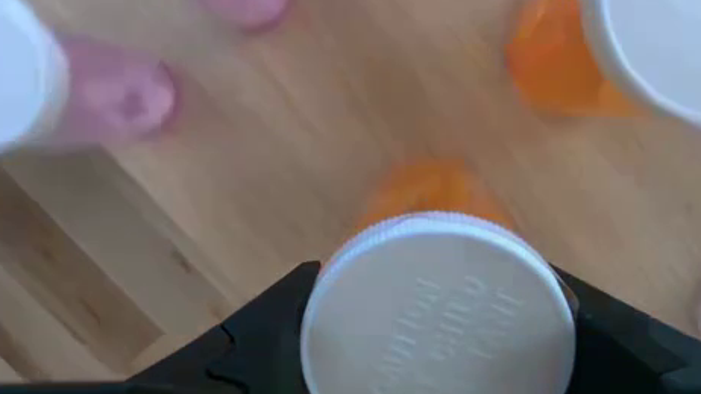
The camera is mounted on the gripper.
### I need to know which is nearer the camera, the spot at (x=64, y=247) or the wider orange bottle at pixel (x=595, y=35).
the wider orange bottle at pixel (x=595, y=35)

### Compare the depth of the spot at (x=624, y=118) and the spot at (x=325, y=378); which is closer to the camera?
the spot at (x=325, y=378)

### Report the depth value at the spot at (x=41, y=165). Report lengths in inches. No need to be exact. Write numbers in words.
twelve inches

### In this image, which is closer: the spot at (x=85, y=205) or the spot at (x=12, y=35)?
the spot at (x=12, y=35)

